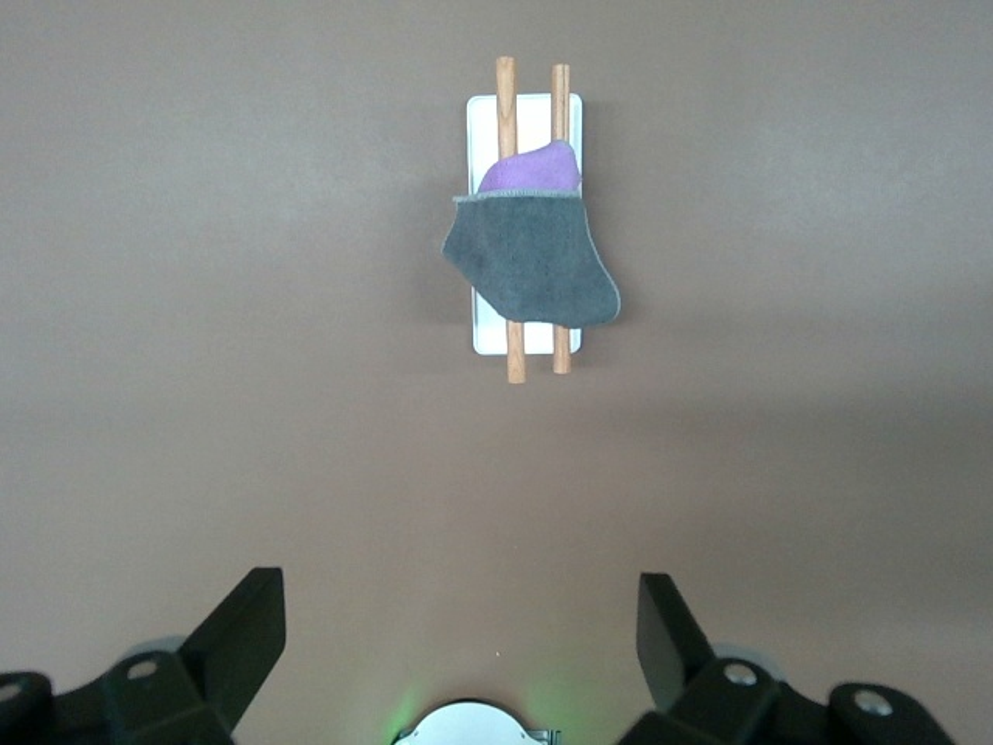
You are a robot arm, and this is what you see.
The fingertips would draw even with the towel at column 531, row 264 after a forward move of 30.7 cm.
To reach the towel at column 531, row 264, the hand has to go right.
